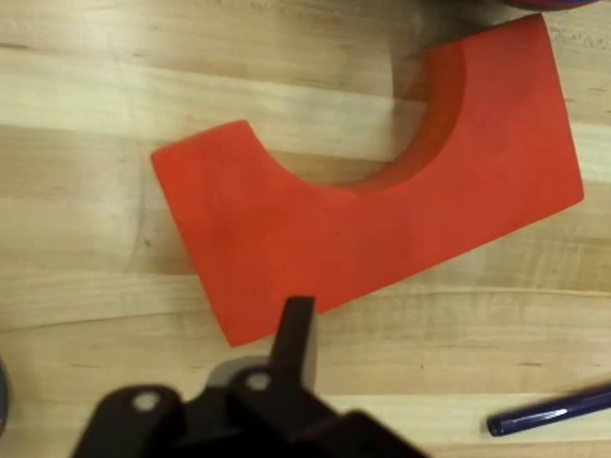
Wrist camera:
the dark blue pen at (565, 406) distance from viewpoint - 28.7cm
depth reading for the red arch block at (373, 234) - 22.0cm
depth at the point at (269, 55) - 24.1cm
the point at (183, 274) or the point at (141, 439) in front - The point at (141, 439)
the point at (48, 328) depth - 24.6cm
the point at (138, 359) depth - 25.3cm
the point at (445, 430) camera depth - 28.3cm
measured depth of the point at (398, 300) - 26.7cm
